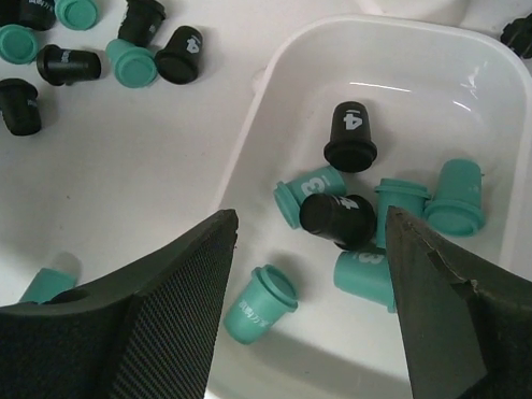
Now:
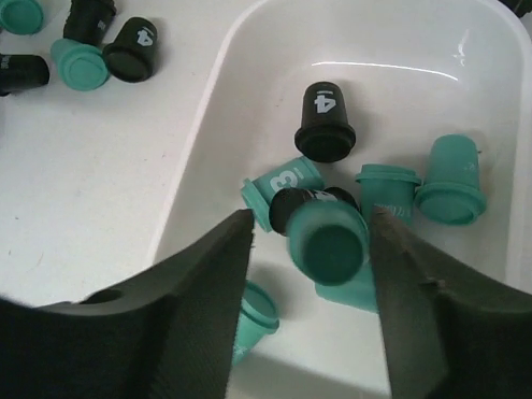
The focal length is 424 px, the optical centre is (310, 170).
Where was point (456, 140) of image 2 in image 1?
[463, 163]
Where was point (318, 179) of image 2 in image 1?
[342, 186]
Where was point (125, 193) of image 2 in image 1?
[167, 183]
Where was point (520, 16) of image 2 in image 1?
[529, 58]
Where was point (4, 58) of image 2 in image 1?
[64, 53]
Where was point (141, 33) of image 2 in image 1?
[190, 41]
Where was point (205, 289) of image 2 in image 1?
on the gripper
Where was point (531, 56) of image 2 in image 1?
out of view
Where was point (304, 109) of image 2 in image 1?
[334, 124]
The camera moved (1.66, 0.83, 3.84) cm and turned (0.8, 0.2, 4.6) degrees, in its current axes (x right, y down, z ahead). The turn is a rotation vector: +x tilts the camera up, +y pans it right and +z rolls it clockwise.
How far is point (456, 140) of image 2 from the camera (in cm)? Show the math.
In image 1: (463, 163)
Lens distortion: small
Corrected for the turn = (463, 163) rotated by (-0.8, -0.2, -4.6) degrees = (460, 157)
Parallax in y = 157 - 140 = 17 px
Pixels from centre = 157 - 170 = -13 px
Depth = (focal length * move down - pixels from centre * move ahead) / parallax = (424 * 0.83 - (-13) * 3.84) / 17 = (351.92 - (-49.92)) / 17 = 401.84 / 17 = 23.6 cm
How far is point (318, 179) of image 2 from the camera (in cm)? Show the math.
In image 1: (342, 186)
Lens distortion: small
Corrected for the turn = (342, 186) rotated by (-0.8, -0.2, -4.6) degrees = (342, 189)
Parallax in x = 342 - 318 = 24 px
Pixels from centre = 342 - 310 = 32 px
Depth = (focal length * move right - pixels from centre * move ahead) / parallax = (424 * 1.66 - 32 * 3.84) / 24 = (703.84 - 122.88) / 24 = 580.96 / 24 = 24.2 cm
